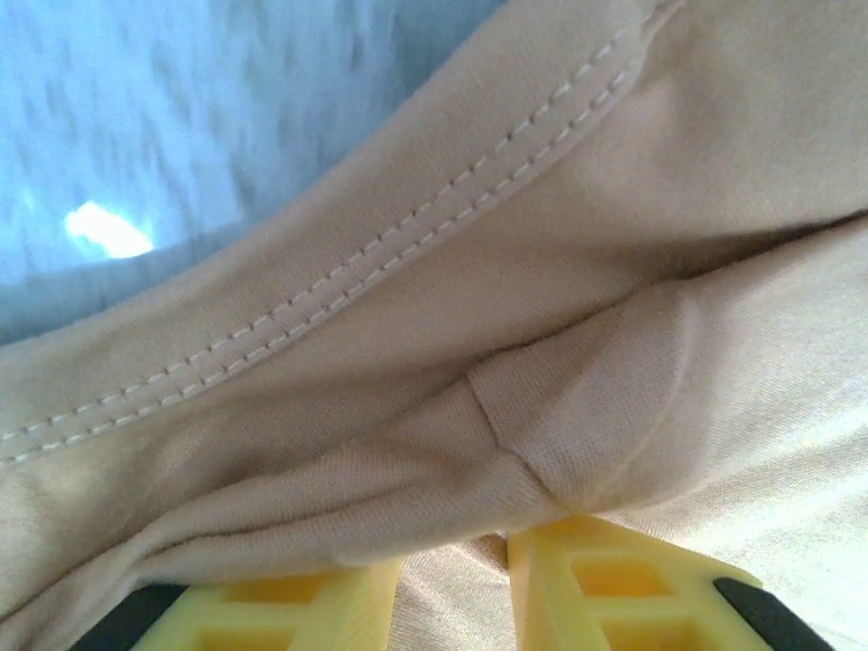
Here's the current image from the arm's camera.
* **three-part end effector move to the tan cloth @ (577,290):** 0.017 meters to the right, 0.045 meters up, 0.001 meters back
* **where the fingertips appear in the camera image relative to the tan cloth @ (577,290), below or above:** below
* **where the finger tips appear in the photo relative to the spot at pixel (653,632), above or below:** above
